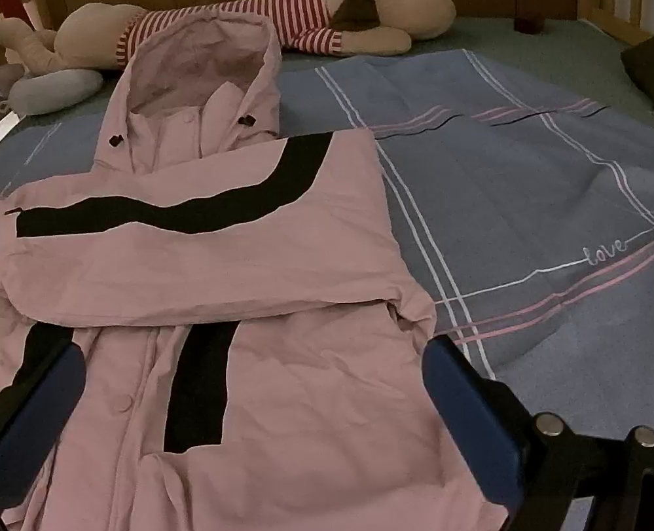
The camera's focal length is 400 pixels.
Measure the straight-line distance from the long plush dog located at (298, 14) to the point at (116, 241). Roughly is fine.

30 inches

Between the grey neck pillow located at (55, 88) and the blue bedsheet located at (556, 192), which is at greater depth?

the grey neck pillow

From this vantage point, how far off is the pink hooded jacket located at (235, 297)? Roughly is fine.

12 inches

